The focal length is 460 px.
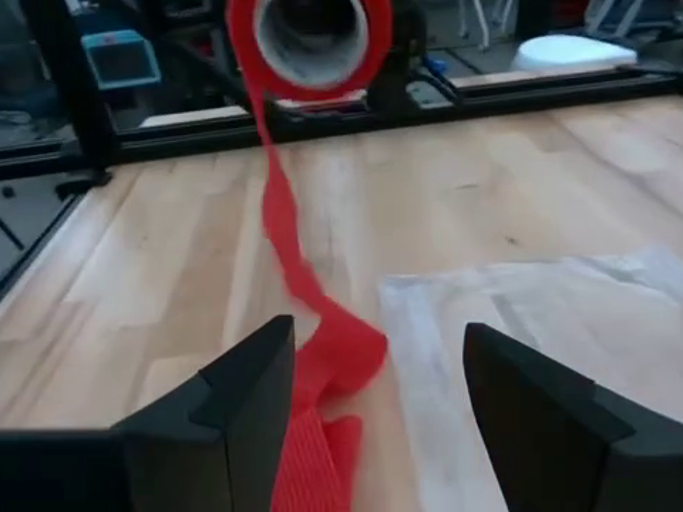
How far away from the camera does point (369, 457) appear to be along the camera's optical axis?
0.716 ft

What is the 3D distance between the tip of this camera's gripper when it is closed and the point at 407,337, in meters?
0.175

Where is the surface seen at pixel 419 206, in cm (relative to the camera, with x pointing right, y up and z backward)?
(6.8, 4.3, -40.5)

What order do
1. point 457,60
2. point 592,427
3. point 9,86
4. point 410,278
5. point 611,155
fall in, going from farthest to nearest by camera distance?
point 457,60 > point 9,86 > point 611,155 > point 410,278 > point 592,427

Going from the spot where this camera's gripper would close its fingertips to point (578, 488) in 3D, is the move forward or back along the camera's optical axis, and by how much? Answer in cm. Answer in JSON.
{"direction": "back", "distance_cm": 4.5}

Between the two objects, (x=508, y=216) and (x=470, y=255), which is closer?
(x=470, y=255)

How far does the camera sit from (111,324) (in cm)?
31.5

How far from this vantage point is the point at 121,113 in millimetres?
2197

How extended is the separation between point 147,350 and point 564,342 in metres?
0.253

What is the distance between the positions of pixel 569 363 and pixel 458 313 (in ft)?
0.225

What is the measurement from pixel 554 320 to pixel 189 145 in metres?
0.447

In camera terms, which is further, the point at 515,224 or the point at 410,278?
the point at 515,224

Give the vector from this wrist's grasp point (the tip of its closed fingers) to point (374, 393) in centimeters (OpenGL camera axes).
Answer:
(0.8, -5.5, -13.9)

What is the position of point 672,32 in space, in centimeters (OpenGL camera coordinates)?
(219.4, 148.8, -304.0)

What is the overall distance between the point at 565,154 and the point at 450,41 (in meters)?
4.182

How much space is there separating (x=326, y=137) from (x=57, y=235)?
0.305 metres

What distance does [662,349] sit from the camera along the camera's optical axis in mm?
253

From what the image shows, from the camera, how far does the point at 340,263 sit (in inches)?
13.66

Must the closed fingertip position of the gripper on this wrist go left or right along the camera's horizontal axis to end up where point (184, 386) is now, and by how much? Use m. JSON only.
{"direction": "left", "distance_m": 0.034}

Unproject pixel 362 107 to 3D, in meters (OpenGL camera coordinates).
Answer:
(0.026, 0.186, -0.578)

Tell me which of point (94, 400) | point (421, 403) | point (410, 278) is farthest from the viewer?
point (410, 278)

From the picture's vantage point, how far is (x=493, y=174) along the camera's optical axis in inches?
17.38

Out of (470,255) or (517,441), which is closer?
(517,441)

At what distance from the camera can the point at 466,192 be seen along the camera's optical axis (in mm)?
418

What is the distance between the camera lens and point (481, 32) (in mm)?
4067

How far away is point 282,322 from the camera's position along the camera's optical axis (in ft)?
0.334

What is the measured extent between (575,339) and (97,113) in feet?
1.738
